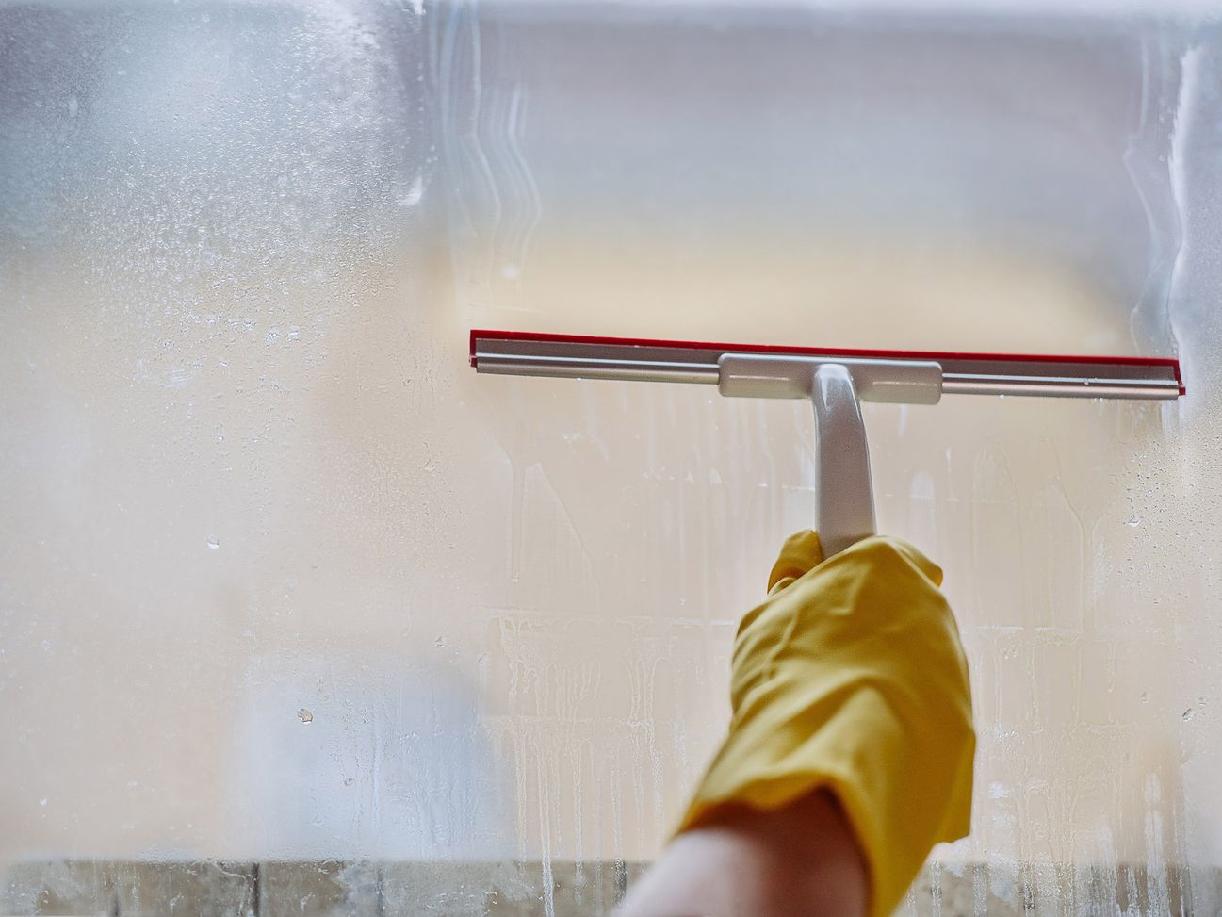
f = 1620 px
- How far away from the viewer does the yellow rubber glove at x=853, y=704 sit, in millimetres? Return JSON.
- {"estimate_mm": 545}
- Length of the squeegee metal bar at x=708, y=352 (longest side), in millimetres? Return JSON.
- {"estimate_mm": 321}
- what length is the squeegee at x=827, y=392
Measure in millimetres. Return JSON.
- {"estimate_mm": 318}
